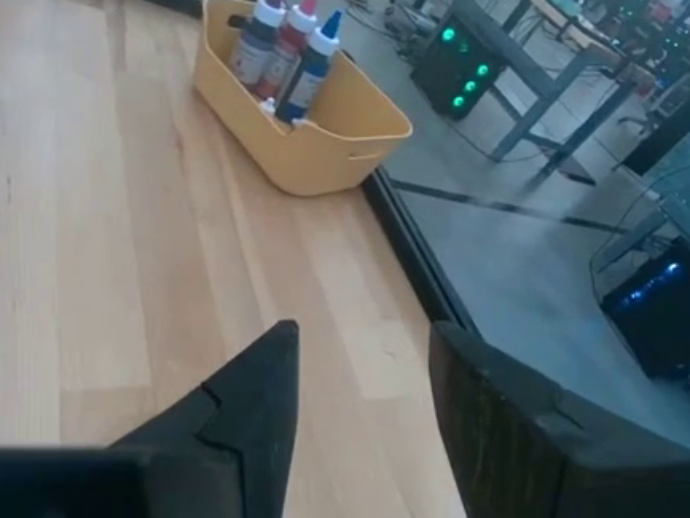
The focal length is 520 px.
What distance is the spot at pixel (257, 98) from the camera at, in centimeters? 52 centimeters.
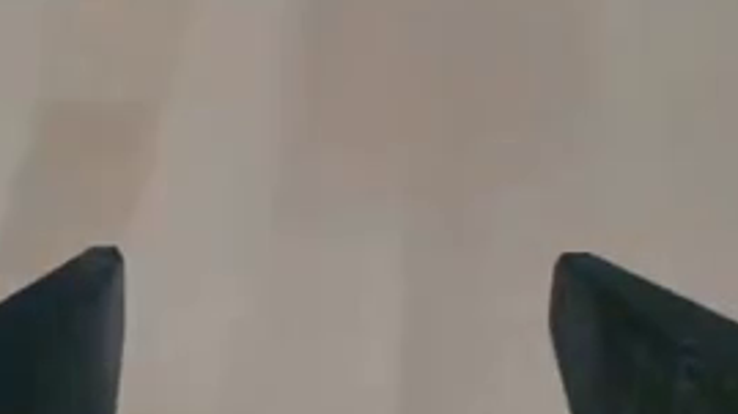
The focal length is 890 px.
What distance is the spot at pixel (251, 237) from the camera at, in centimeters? 31 centimeters.
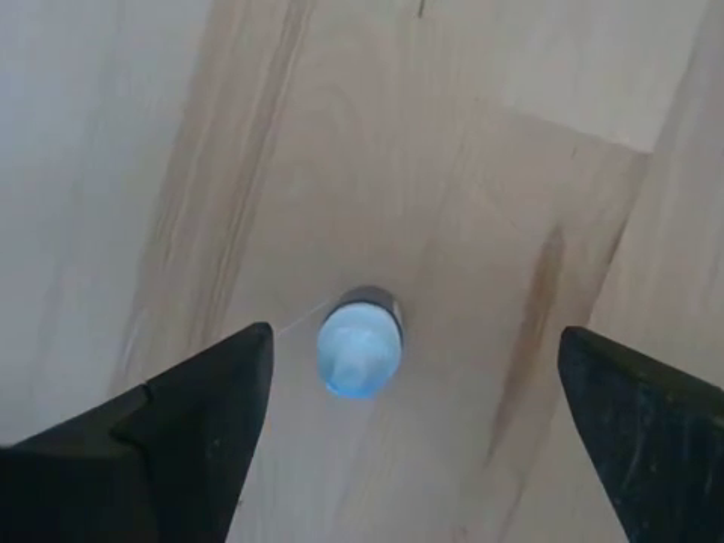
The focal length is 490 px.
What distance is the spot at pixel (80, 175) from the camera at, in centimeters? 13 centimeters.
